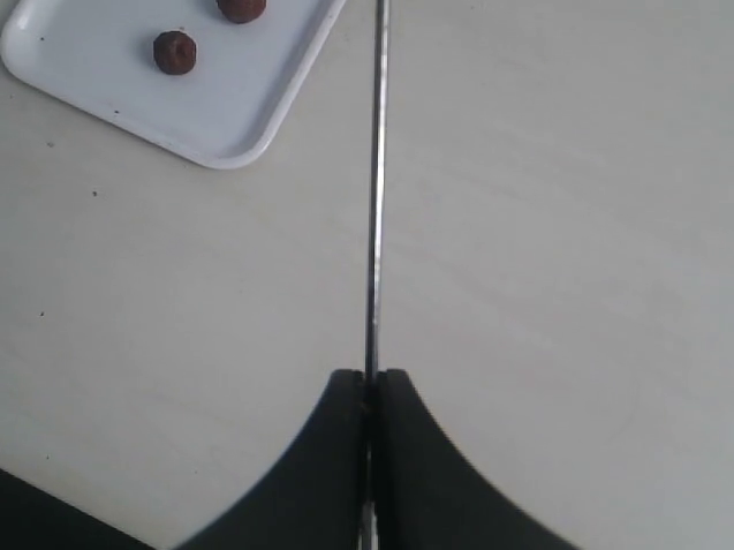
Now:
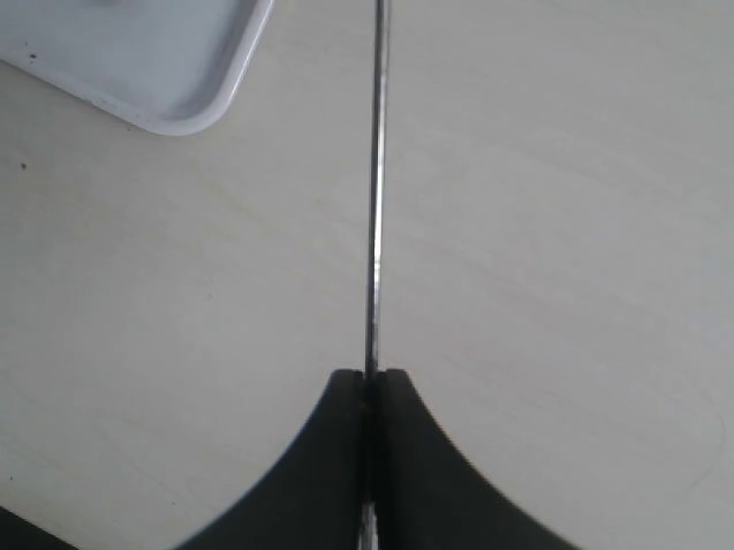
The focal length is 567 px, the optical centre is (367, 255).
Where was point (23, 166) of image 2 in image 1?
[94, 193]
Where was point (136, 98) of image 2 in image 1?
[195, 143]
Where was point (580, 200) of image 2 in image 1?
[525, 218]
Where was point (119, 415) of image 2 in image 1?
[155, 394]
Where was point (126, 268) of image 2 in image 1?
[174, 271]
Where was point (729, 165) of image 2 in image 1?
[626, 194]
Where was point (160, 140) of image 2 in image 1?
[211, 173]
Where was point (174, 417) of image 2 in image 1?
[204, 395]
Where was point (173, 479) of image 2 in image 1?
[198, 449]
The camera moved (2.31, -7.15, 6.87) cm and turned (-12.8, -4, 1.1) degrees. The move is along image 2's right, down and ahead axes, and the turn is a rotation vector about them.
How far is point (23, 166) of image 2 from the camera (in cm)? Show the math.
Match in image 1: (94, 193)
Lens distortion: small
With the camera's turn undone = (94, 193) rotated by (12.8, 4, -1.1) degrees = (127, 69)
Disparity in x = 127 - 23 = 104 px
Pixels from centre = 127 - 367 = -240 px
Depth = (focal length * move right - pixels from centre * move ahead) / disparity = (567 * 2.31 - (-240) * 6.87) / 104 = (1309.77 - (-1648.8)) / 104 = 2958.57 / 104 = 28.4 cm
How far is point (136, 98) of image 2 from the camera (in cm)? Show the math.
Match in image 1: (195, 143)
Lens distortion: small
With the camera's turn undone = (195, 143) rotated by (12.8, 4, -1.1) degrees = (223, 10)
Disparity in y = 10 - 98 = -88 px
Pixels from centre = 10 - 255 = -245 px
Depth = (focal length * move down - pixels from centre * move ahead) / disparity = (567 * (-7.15) - (-245) * 6.87) / (-88) = (-4054.05 - (-1683.15)) / (-88) = -2370.9 / (-88) = 26.9 cm
